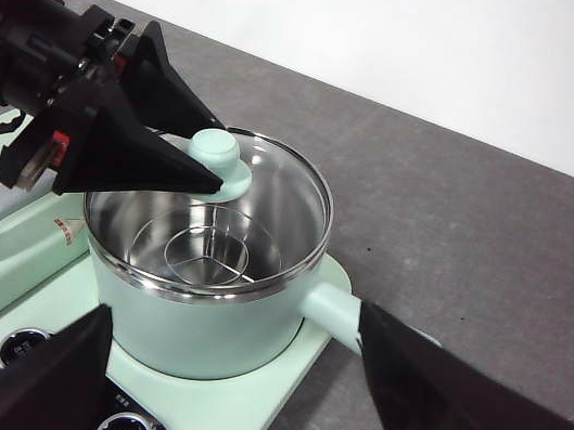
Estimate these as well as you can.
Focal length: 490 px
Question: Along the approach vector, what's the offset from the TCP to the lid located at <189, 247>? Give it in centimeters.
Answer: 22.0 centimeters

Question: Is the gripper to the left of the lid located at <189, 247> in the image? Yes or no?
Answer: no

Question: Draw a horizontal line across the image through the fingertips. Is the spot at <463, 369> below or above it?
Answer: below

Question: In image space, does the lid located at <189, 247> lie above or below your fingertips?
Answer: above

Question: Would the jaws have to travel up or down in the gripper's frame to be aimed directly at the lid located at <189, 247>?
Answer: down

